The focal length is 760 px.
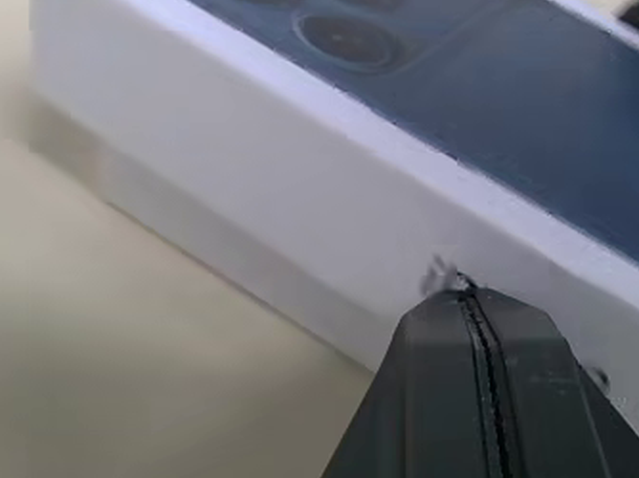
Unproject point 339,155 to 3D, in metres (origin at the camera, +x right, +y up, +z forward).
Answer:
(0.003, 0.011, 0.097)

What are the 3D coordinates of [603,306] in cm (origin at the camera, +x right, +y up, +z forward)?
(3.4, -0.8, 8.7)

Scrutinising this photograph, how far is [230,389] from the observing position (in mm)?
110

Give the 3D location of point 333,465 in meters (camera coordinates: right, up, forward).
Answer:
(0.001, -0.021, 0.070)

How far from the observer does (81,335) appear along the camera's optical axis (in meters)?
0.109

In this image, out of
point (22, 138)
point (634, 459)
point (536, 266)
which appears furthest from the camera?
point (22, 138)

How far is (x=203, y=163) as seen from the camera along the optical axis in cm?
10.9

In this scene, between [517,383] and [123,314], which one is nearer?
[517,383]

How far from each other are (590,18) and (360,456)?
4.74 inches

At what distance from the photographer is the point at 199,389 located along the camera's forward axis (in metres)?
0.108

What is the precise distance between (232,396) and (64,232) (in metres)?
0.038

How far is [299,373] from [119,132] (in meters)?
0.045

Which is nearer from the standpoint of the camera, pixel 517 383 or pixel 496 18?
pixel 517 383

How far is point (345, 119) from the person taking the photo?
97 millimetres

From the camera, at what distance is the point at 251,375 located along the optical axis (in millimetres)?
113

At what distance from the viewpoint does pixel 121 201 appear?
0.126 meters

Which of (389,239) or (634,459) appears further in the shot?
(389,239)

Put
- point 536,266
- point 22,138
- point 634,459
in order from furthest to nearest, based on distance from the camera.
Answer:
1. point 22,138
2. point 536,266
3. point 634,459

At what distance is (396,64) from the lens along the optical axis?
113 mm

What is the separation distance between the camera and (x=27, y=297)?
11.0 cm

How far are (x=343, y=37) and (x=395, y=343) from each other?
5.2 centimetres

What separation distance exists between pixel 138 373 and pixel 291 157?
37 mm
